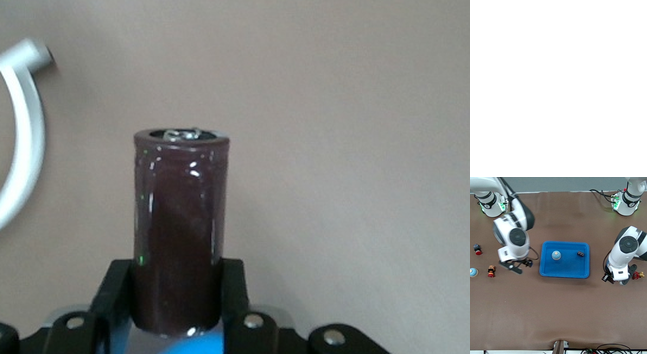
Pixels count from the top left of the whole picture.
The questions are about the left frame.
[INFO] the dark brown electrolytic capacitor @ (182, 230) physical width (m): 0.028
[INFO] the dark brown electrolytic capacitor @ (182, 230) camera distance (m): 0.138
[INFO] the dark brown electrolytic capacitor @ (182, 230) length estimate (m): 0.065
